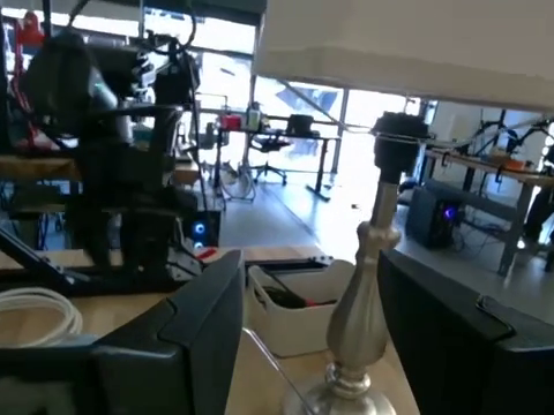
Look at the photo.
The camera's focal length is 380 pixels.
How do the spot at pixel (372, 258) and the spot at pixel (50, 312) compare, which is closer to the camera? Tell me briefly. The spot at pixel (372, 258), by the look of it.
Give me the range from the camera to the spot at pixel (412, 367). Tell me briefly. Estimated at 0.08 m.
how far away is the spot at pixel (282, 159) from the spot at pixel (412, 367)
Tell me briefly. Best guess: 5.08 m.
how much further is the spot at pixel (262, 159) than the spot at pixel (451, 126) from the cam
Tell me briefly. by 1.00 m
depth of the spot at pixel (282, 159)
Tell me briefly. That's 5.12 m.
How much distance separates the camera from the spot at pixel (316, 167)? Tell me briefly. Somewhere near 5.20 m.
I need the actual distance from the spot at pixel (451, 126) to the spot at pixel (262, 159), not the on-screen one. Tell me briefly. About 2.38 m.
